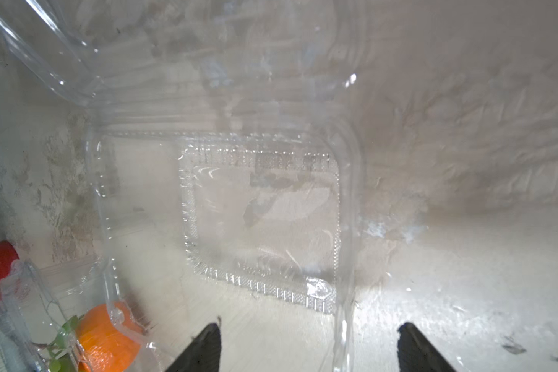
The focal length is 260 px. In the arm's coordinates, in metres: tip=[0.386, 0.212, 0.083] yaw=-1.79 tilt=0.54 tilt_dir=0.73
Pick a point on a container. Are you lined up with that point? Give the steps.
Container: pixel (205, 63)
Where the gripper would land: (360, 270)
Error right in the picture ≈ -0.112 m
Error up in the picture ≈ 0.121 m
Picture right, in the arm's axes = (cos(yaw), sin(yaw)) = (cos(-1.79), sin(-1.79)) = (-0.217, -0.976)
Picture up, in the arm's axes = (-sin(yaw), cos(yaw)) = (0.976, -0.217)
Move = error right × picture right + error up × picture up = -0.112 × (-0.217, -0.976) + 0.121 × (0.976, -0.217) = (0.142, 0.083) m
Target = tip + move = (0.386, 0.212) + (0.142, 0.083) = (0.528, 0.295) m
Distance to move = √(0.142² + 0.083²) = 0.164 m
Lined up (within 0.02 m)? 0.164 ≥ 0.02, so no
